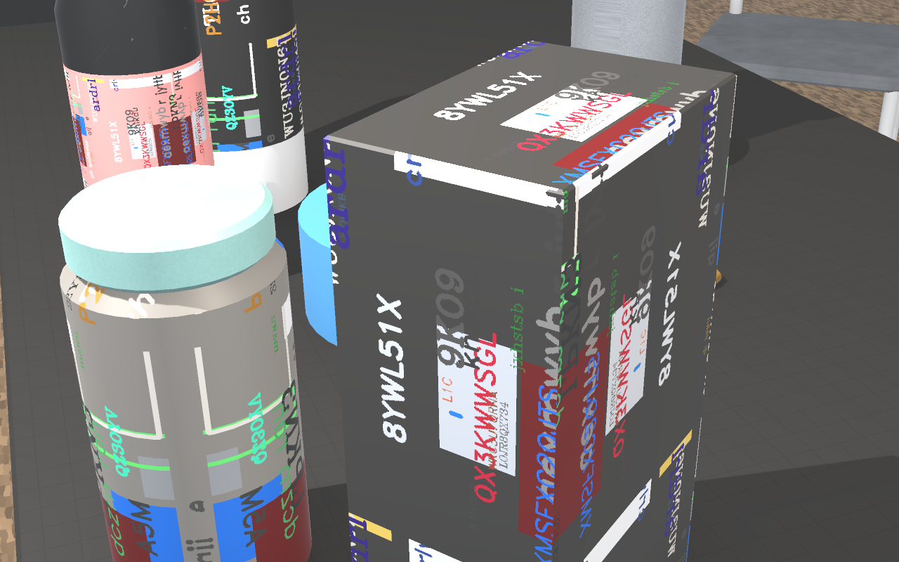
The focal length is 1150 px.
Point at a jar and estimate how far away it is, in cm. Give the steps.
Position in the image: (187, 365)
Opposite edges: (78, 377), (295, 358)
Span in the image = sqrt((295 - 78)**2 + (377 - 358)**2) = 218 px
True span ~ 6.2 cm
Distance = focal length * true span / span in the image = 1150 * 6.2 / 218 = 32.7 cm
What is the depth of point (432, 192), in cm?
25.1
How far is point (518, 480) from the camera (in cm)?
27.1
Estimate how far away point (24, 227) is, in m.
0.63
